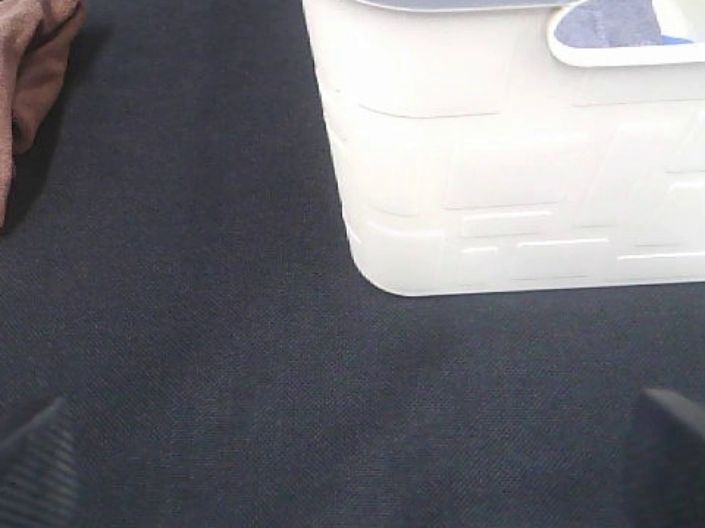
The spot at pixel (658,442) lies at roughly 10.0cm from the camera.
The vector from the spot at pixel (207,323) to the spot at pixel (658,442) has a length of 29.5cm.
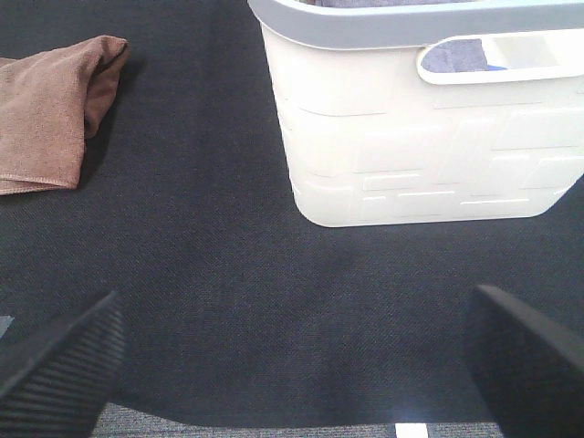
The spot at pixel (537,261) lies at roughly 35.9cm from the camera.
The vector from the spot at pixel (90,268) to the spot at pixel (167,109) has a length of 17.7cm.
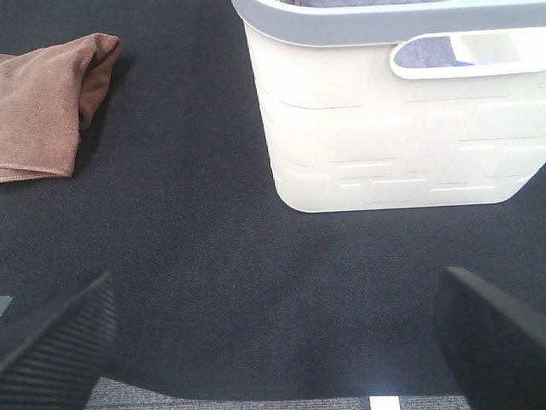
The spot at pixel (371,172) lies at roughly 32.0cm from the camera.
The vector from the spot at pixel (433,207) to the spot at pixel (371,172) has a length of 9.5cm.
